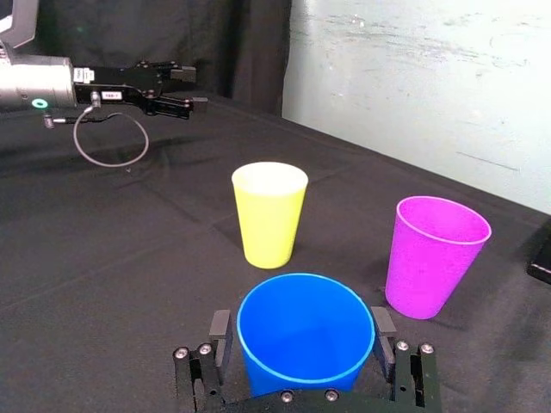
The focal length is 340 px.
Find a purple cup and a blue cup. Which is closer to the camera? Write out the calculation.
Purple cup: at (427, 258), depth ≈ 22.7 cm
Blue cup: at (306, 329), depth ≈ 19.9 cm
Comparison: 19.9 < 22.7
Closer: blue cup
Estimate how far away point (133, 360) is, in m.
0.23
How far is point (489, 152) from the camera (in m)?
0.68
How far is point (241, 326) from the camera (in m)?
0.16
